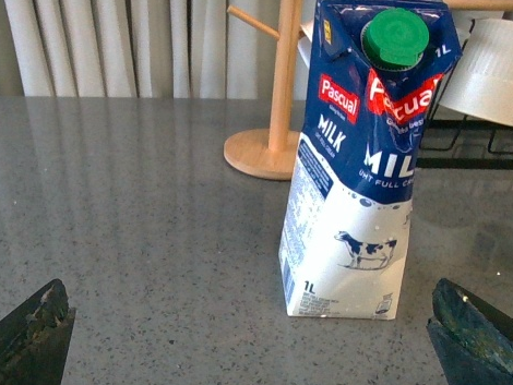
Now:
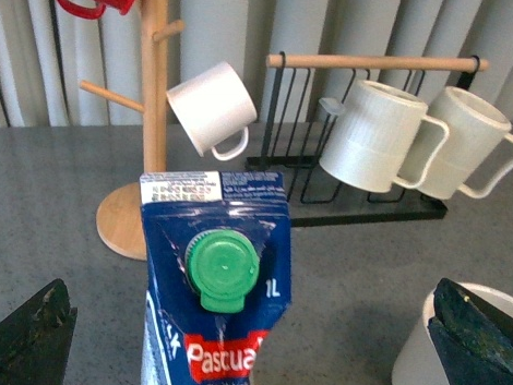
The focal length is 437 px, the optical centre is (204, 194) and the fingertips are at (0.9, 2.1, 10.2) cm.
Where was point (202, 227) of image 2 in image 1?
[377, 9]
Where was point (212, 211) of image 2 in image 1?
[384, 1]
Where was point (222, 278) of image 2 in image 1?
[398, 40]
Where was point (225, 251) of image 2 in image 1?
[399, 21]
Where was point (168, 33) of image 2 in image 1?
out of view
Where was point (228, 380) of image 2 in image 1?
[403, 125]
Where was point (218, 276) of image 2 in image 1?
[395, 38]
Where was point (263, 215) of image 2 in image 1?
[428, 10]
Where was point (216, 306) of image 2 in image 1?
[394, 60]
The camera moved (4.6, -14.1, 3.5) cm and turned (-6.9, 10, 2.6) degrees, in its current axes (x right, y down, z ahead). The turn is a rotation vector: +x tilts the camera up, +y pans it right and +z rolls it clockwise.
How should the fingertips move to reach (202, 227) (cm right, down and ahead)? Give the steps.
Same point in image 1: (377, 9)
Lens distortion: small
Without the rotation = (377, 9) rotated by (6.9, -10, -2.6) degrees = (292, -51)
Parallax in y = -51 − 227 = -278 px
Pixels from centre = -51 − 194 = -245 px
Depth = (focal length × move down − pixels from centre × move ahead) / parallax = (437 × (-14.1) − (-245) × 3.5) / (-278) = (-6161.7 − (-857.5)) / (-278) = -5304.2 / (-278) = 19.1 cm
Right of the camera = (x − centre x) × depth / focal length = (202 − 204) × 19.1 / 437 = -0.1 cm
Down from the camera = (y − centre y) × depth / focal length = (227 − 194) × 19.1 / 437 = 1.4 cm
Offset = (right, down, depth) − fingertips = (-0.1, 1.4, 19.1) − (0.9, 2.1, 10.2) = (-1.0, -0.7, 8.9) cm
Between the fingers? no
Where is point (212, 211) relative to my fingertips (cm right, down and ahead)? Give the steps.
Same point in image 1: (384, 1)
Lens distortion: small
Without the rotation = (384, 1) rotated by (6.9, -10, -2.6) degrees = (298, -60)
Parallax in y = -60 − 211 = -271 px
Pixels from centre = -60 − 194 = -254 px
Depth = (focal length × move down − pixels from centre × move ahead) / parallax = (437 × (-14.1) − (-254) × 3.5) / (-271) = (-6161.7 − (-889)) / (-271) = -5272.7 / (-271) = 19.5 cm
Right of the camera = (x − centre x) × depth / focal length = (212 − 204) × 19.5 / 437 = 0.4 cm
Down from the camera = (y − centre y) × depth / focal length = (211 − 194) × 19.5 / 437 = 0.8 cm
Offset = (right, down, depth) − fingertips = (0.4, 0.8, 19.5) − (0.9, 2.1, 10.2) = (-0.5, -1.3, 9.3) cm
Between the fingers? no
